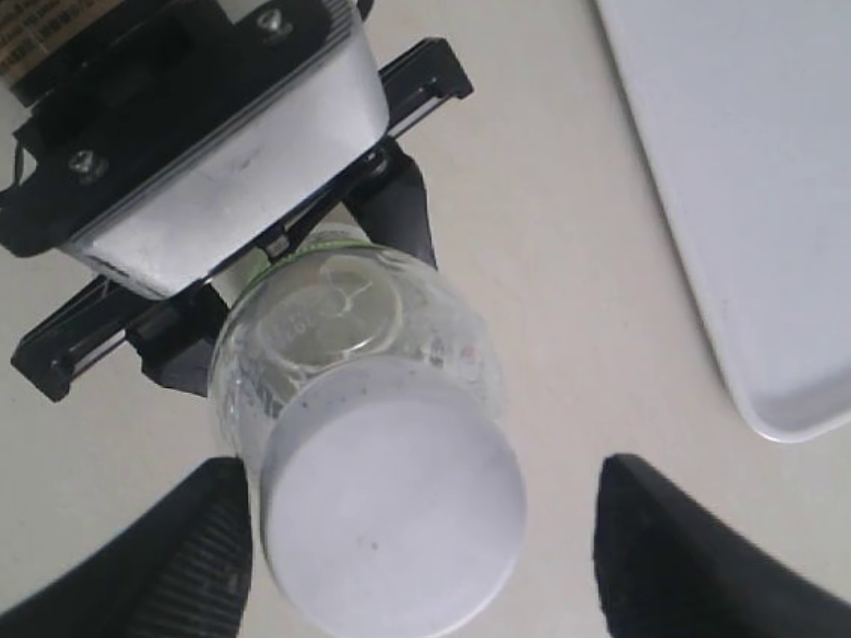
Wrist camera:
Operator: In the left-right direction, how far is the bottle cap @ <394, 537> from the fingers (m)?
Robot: left 0.005
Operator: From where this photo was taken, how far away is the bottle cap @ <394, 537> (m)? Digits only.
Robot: 0.105
